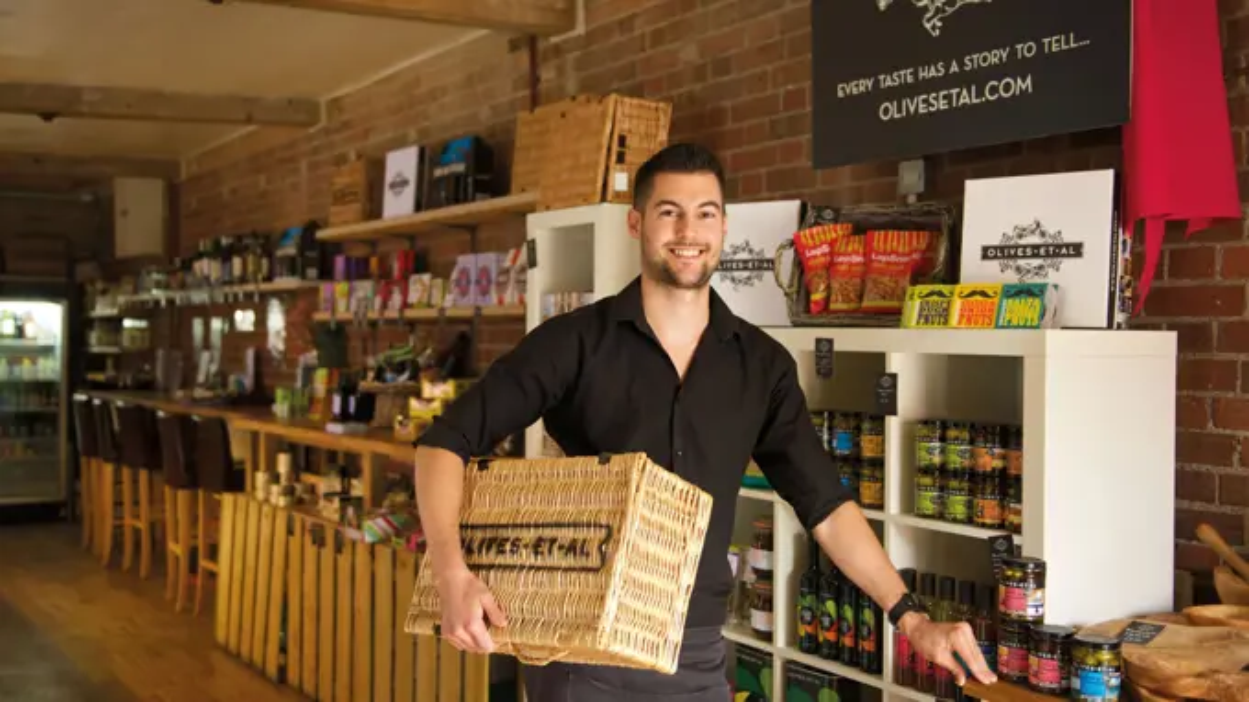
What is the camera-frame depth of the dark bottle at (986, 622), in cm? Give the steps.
Edges: (990, 584), (990, 668)
Real size parallel to the image plane: about 17.6 cm
Size in the image = 668 - 584 = 84 px
Focal length: about 1250 px
Depth = focal length * real size / size in the image = 1250 * 17.6 / 84 = 261.9 cm
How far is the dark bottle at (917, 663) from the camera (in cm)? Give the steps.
Edges: (922, 573), (923, 691)
Real size parallel to the image plane: about 26.2 cm
Size in the image = sqrt((923 - 922)^2 + (691 - 573)^2) = 118 px
Depth = focal length * real size / size in the image = 1250 * 26.2 / 118 = 277.5 cm
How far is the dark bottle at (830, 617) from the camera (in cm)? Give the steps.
Edges: (830, 565), (828, 658)
Real size parallel to the image plane: about 22.4 cm
Size in the image = sqrt((830 - 828)^2 + (658 - 565)^2) = 93 px
Depth = focal length * real size / size in the image = 1250 * 22.4 / 93 = 301.1 cm
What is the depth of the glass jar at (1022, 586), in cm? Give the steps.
Edges: (1022, 557), (1022, 622)
Real size parallel to the image plane: about 12.3 cm
Size in the image = 622 - 557 = 65 px
Depth = focal length * real size / size in the image = 1250 * 12.3 / 65 = 236.5 cm
